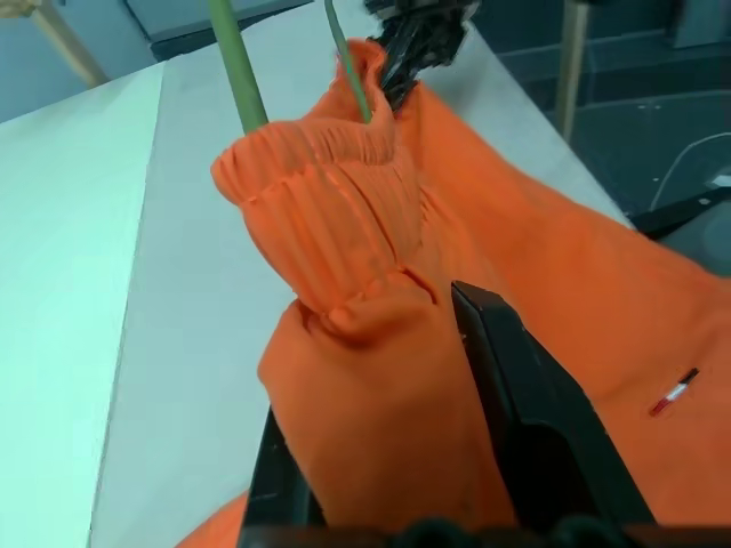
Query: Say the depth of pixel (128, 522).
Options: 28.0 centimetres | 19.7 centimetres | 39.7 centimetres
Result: 28.0 centimetres
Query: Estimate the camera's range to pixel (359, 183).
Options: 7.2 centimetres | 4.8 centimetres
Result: 7.2 centimetres
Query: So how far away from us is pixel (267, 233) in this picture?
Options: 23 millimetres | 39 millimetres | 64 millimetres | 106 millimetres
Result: 64 millimetres
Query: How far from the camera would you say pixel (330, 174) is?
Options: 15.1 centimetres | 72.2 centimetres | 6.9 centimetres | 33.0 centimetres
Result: 6.9 centimetres
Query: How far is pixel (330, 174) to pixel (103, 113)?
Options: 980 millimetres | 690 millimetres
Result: 690 millimetres
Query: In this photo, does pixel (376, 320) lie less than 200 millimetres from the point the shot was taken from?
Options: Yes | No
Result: Yes
